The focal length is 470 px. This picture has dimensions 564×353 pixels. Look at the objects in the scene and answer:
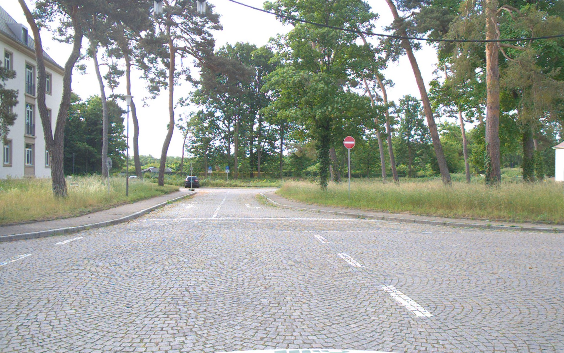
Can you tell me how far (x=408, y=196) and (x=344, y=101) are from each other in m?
7.08

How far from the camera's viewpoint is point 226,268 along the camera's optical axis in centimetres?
769

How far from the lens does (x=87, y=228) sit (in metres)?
14.4

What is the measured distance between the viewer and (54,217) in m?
15.7

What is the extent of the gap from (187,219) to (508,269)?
37.5 feet

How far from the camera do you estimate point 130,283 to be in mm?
6719

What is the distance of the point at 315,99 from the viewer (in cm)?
2764

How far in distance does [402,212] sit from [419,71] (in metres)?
11.3

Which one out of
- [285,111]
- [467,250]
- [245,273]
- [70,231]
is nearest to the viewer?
[245,273]

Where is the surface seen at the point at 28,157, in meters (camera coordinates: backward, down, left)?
(-43.68, -1.39, 23.76)

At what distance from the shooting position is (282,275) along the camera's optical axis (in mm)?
7372

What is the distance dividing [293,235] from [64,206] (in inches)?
403

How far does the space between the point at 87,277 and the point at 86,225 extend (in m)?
8.25

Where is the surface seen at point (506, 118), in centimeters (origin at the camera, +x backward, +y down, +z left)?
(-2795, -310, -1299)

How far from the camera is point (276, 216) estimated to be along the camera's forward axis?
1852cm

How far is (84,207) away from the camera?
749 inches

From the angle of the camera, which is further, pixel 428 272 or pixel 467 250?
pixel 467 250

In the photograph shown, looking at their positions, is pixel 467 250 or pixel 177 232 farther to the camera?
pixel 177 232

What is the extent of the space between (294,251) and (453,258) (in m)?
3.08

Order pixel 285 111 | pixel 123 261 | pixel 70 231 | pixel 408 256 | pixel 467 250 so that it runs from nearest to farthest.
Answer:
pixel 123 261, pixel 408 256, pixel 467 250, pixel 70 231, pixel 285 111

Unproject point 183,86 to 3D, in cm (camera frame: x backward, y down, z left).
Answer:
(-4441, -777, 966)

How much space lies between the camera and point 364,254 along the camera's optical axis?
9515 millimetres
